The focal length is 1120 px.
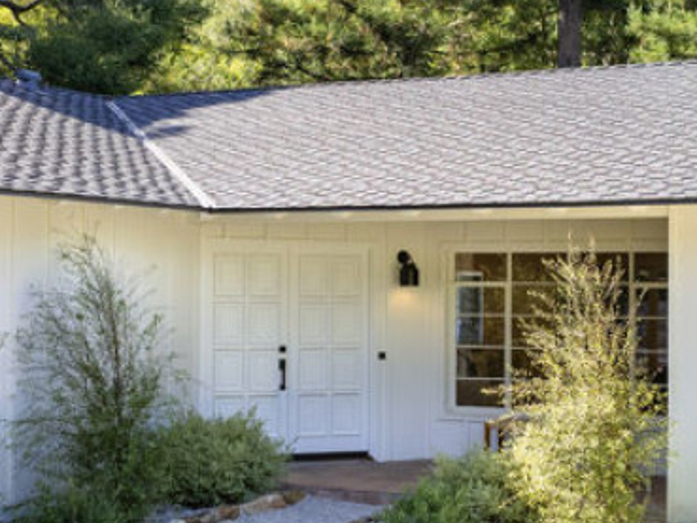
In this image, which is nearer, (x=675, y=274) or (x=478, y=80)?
(x=675, y=274)

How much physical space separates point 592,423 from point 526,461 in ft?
2.07

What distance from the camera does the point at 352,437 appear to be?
38.4 ft

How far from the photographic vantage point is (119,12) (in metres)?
19.8

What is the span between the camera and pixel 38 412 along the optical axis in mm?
8978

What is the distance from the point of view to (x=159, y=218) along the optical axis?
10.4 metres

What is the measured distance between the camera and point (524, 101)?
12.1 meters

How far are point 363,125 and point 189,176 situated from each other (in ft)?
6.74

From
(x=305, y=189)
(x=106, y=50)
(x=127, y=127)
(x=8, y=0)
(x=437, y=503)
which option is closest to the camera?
(x=437, y=503)

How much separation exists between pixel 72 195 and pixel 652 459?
479cm

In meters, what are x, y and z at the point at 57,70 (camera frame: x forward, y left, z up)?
(19.16, 5.00, 3.27)

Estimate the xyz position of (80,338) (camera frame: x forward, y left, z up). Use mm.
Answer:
(8546, 2079, -600)

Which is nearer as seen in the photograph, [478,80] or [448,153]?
[448,153]

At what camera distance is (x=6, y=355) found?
8745 mm

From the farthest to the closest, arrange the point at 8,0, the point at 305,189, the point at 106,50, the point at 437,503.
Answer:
the point at 8,0, the point at 106,50, the point at 305,189, the point at 437,503

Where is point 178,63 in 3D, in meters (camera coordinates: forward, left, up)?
(27.27, 4.14, 4.81)

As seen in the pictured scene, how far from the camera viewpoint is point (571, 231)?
37.3 feet

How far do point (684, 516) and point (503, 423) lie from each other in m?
1.98

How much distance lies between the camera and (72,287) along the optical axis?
9331 millimetres

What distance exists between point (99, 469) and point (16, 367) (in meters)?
1.10

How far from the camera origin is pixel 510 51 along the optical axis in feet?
74.3

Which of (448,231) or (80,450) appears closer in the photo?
(80,450)

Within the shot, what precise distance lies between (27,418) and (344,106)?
215 inches
